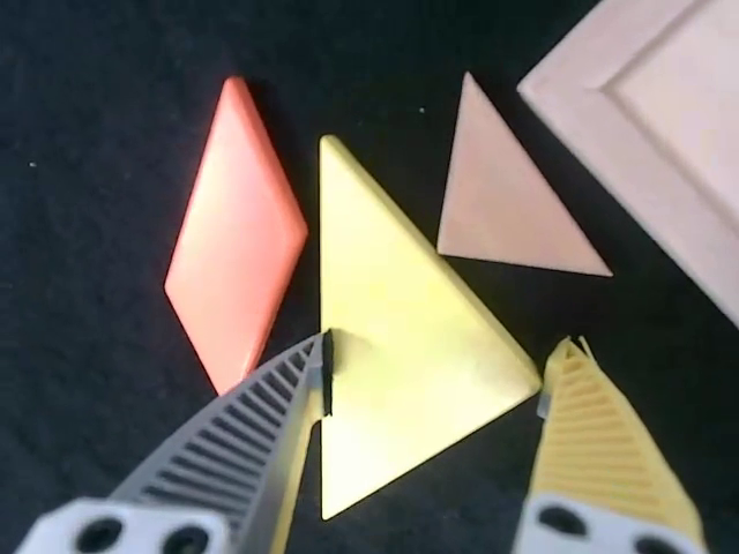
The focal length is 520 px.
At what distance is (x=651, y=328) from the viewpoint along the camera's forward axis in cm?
10.6

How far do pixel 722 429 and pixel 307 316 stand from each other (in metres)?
0.090

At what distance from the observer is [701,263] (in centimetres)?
9.7

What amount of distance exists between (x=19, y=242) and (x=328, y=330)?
70mm

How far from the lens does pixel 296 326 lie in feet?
0.372

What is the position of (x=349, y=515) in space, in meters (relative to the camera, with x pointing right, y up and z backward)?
(-0.002, -0.059, -0.127)

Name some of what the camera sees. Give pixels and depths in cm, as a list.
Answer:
- yellow triangle (387, 290): 10.6 cm
- parallelogram (237, 231): 10.4 cm

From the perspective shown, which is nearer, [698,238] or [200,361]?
[698,238]

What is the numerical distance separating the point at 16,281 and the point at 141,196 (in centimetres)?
3.8

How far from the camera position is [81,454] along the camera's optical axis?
0.128 m

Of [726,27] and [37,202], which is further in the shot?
[37,202]

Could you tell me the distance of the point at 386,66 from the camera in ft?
0.311

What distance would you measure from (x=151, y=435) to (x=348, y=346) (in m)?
0.054

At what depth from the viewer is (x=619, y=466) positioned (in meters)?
0.081

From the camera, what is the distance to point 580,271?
0.103m

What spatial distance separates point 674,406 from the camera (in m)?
0.110

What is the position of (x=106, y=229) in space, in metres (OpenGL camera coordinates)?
(-0.052, 0.009, -0.110)
